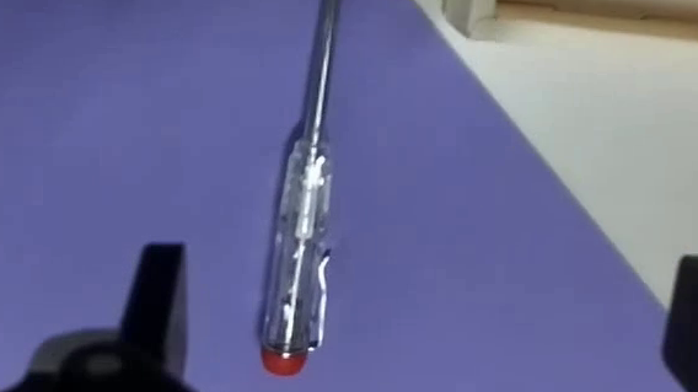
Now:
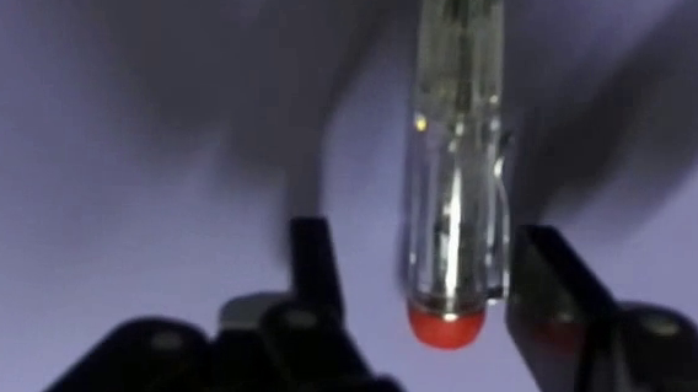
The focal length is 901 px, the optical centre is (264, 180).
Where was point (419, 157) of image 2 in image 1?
[277, 258]
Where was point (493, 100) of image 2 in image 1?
[321, 230]
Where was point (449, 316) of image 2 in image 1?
[285, 354]
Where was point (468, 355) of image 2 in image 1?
[294, 385]
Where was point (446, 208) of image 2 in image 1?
[290, 289]
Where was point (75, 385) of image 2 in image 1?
on the gripper
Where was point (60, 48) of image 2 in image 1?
[72, 171]
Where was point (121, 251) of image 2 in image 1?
[85, 299]
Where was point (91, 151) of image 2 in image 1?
[79, 234]
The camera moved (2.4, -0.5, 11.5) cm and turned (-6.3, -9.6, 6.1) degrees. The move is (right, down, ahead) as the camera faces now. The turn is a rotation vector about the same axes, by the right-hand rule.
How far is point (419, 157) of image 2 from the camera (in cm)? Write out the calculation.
Match in image 1: (277, 258)
Lens distortion: small
With the camera's turn undone = (277, 258) rotated by (6.3, 9.6, -6.1) degrees = (432, 149)
Shift in x = 432 - 419 = 13 px
Pixels from centre = 432 - 264 = 168 px
Depth = (focal length × move right - pixels from centre × move ahead) / shift = (901 × 2.4 - 168 × 11.5) / 13 = (2162.4 - 1932) / 13 = 230.4 / 13 = 17.7 cm
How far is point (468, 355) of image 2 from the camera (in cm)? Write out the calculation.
Match in image 1: (294, 385)
Lens distortion: small
With the camera's turn undone = (294, 385) rotated by (6.3, 9.6, -6.1) degrees = (462, 274)
Shift in y = 274 - 355 = -81 px
Pixels from centre = 274 - 180 = 94 px
Depth = (focal length × move down - pixels from centre × move ahead) / shift = (901 × (-0.5) - 94 × 11.5) / (-81) = (-450.5 - 1081) / (-81) = -1531.5 / (-81) = 18.9 cm
